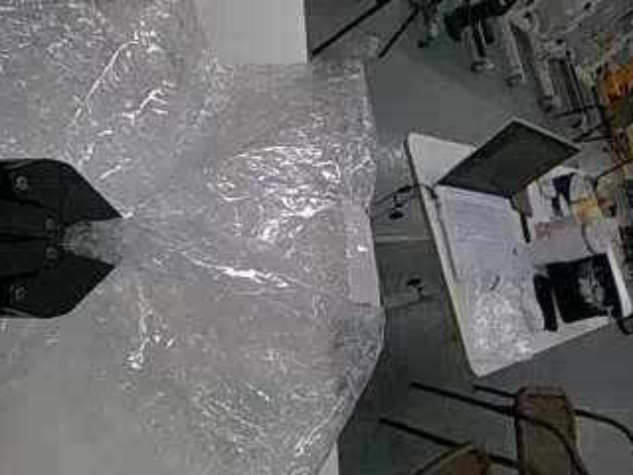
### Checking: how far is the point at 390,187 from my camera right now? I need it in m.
2.20 m.

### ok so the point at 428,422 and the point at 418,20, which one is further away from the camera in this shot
The point at 418,20.

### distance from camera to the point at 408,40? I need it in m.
2.73 m.

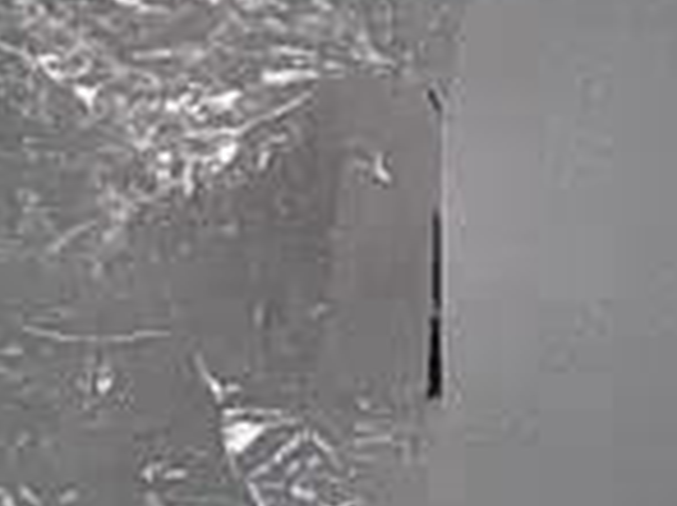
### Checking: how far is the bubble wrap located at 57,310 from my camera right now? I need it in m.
0.18 m.

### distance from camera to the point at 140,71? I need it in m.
0.18 m.

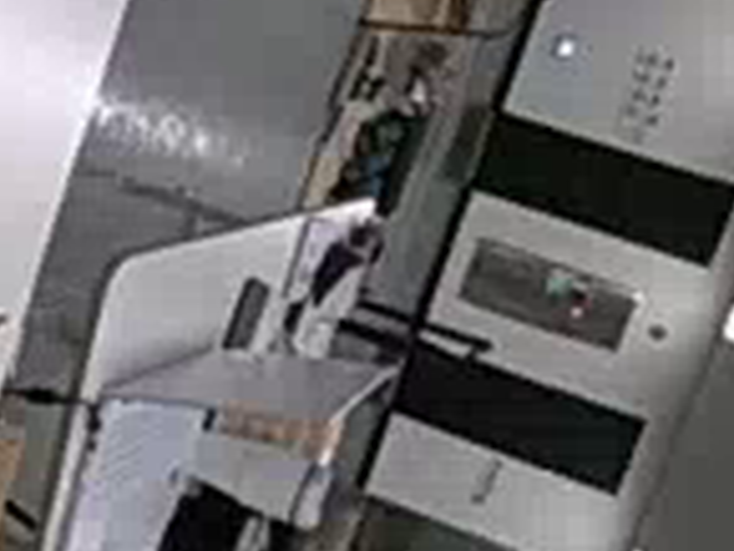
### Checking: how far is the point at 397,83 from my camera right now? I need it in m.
5.24 m.

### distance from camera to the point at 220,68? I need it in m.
3.21 m.

